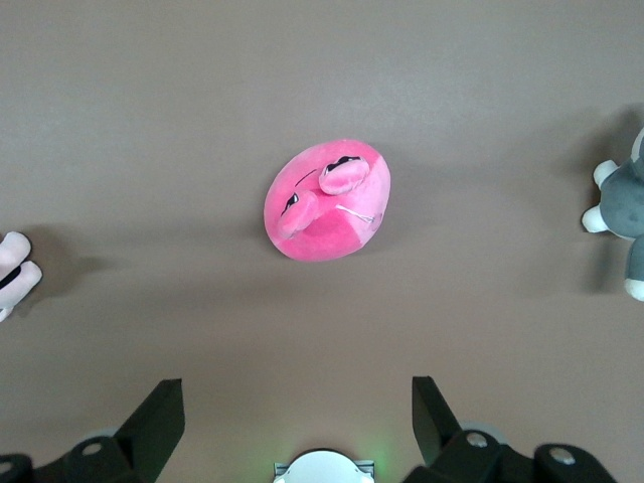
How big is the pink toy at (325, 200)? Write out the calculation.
Physical size ≈ 17.0 cm
Opposite edges: (265, 200), (387, 200)
Apparent size = 387 − 265 = 122 px
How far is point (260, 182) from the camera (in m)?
0.608
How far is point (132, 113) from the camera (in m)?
0.589
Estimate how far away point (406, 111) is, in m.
0.581
